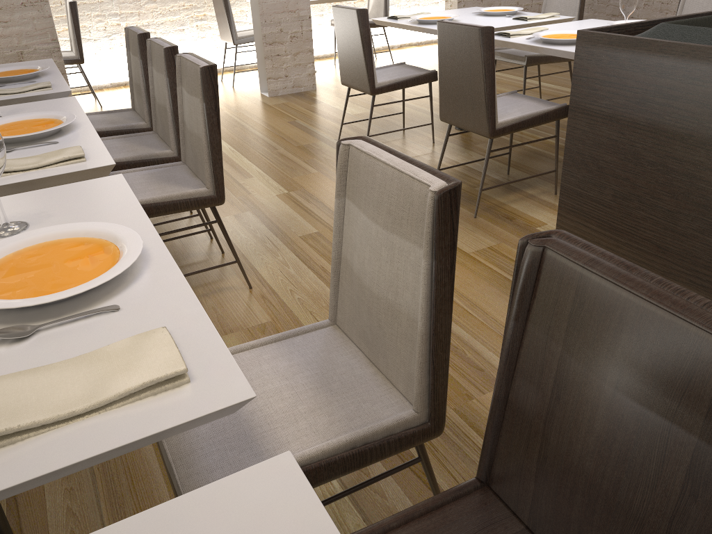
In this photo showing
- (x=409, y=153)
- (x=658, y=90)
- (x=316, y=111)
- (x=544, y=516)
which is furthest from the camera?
(x=316, y=111)

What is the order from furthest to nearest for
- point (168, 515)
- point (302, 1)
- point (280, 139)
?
point (302, 1), point (280, 139), point (168, 515)

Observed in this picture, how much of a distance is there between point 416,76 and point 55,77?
2096mm

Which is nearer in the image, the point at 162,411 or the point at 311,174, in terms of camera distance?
the point at 162,411

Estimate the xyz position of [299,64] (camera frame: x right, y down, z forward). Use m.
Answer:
(-0.52, -1.63, 5.69)

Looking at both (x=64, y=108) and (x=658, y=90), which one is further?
(x=64, y=108)

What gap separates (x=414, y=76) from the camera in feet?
12.9

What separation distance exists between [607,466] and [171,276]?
0.75 meters

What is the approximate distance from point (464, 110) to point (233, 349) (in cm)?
203

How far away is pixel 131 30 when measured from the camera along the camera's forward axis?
3.24 metres

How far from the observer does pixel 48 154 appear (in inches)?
68.1

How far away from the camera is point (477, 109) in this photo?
291cm

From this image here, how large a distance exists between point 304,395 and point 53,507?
857 millimetres

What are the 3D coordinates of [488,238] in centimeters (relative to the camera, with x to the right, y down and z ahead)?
(61, -1, 286)

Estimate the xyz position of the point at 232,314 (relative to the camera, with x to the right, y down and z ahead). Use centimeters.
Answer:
(-48, 28, 237)

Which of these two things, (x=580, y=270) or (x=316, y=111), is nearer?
(x=580, y=270)

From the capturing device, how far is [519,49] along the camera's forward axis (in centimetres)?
318

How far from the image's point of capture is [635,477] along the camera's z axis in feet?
2.41

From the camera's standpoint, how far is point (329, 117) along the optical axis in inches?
194

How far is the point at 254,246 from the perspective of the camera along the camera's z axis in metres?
2.90

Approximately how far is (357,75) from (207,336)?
3200 mm

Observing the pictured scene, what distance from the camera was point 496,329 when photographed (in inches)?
86.9

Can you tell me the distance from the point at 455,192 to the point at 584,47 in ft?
4.00
